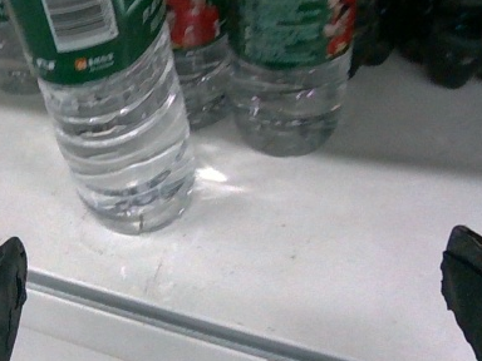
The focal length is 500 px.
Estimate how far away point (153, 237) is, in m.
0.248
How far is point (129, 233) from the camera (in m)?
0.250
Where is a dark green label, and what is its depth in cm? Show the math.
Location: (293, 6)
Edge pixels: (228, 9), (354, 6)
Span in pixels = √((354 − 228)² + (9 − 6)²) = 126 px
Real span ≈ 5.6 cm
Depth = focal length × real span ÷ span in pixels = 500 × 5.6 ÷ 126 = 22.2 cm
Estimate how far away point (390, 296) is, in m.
0.214
